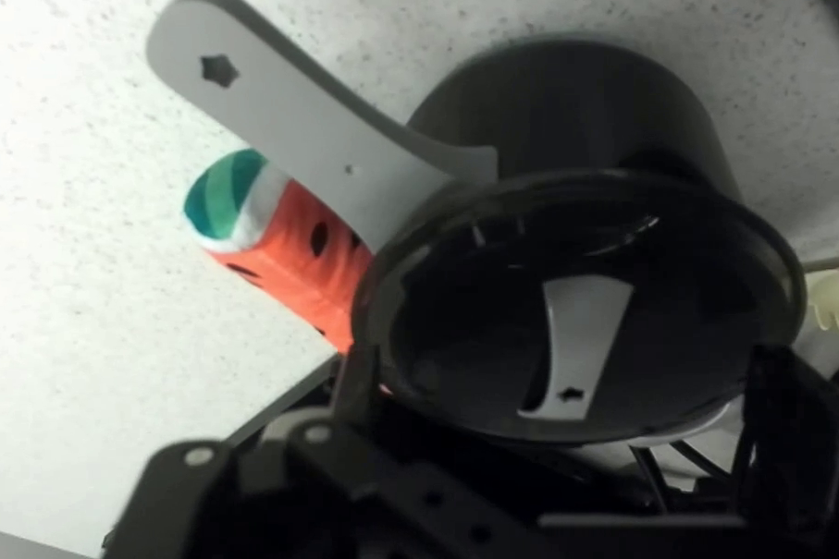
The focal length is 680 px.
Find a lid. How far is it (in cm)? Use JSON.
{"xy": [501, 314], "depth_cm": 16.2}
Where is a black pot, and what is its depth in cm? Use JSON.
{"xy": [574, 113], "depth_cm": 17.8}
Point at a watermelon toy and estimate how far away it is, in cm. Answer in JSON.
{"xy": [279, 259], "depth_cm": 19.6}
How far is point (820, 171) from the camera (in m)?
0.236
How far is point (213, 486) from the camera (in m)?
0.101
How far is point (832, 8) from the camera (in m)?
0.191
